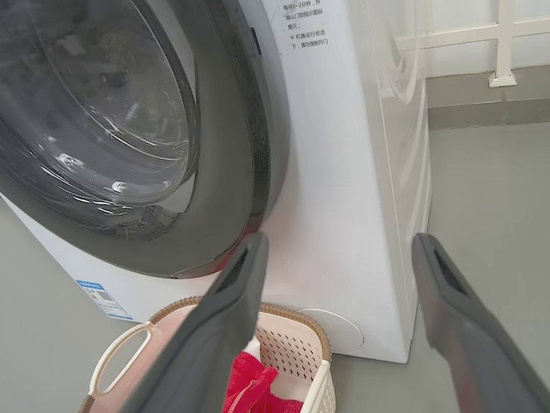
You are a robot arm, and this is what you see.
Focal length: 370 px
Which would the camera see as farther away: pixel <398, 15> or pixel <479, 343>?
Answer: It's pixel <398, 15>.
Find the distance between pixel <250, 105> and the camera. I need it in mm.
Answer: Maybe 285 millimetres.
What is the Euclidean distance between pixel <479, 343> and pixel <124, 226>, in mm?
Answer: Looks like 492 millimetres.
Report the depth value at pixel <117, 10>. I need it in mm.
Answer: About 366 millimetres.
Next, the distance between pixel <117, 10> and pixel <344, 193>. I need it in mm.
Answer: Looks like 275 millimetres.
